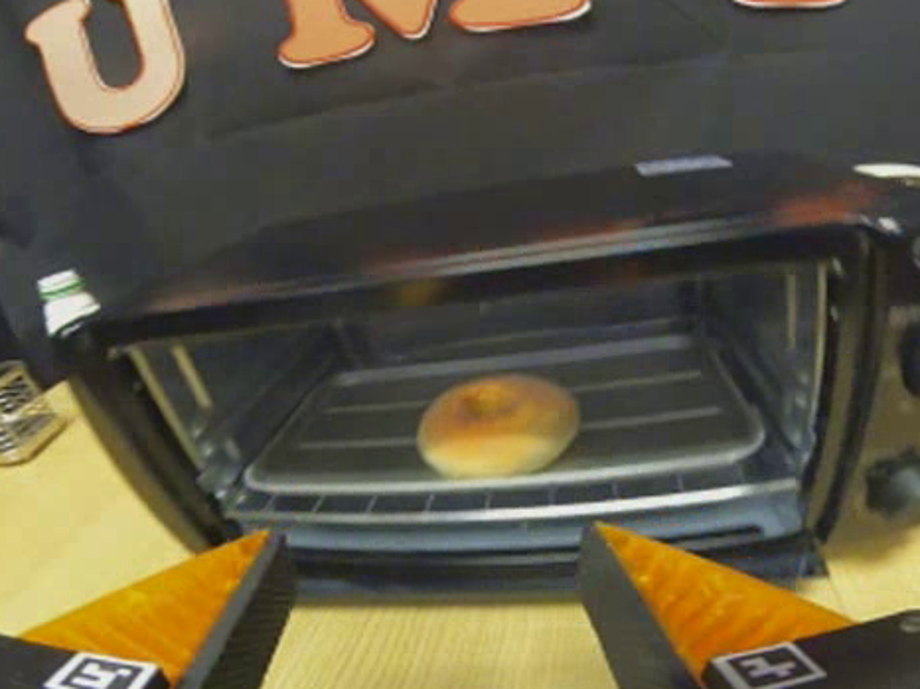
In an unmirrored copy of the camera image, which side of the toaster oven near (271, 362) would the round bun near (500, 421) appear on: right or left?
Right
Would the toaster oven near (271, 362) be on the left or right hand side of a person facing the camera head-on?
Right
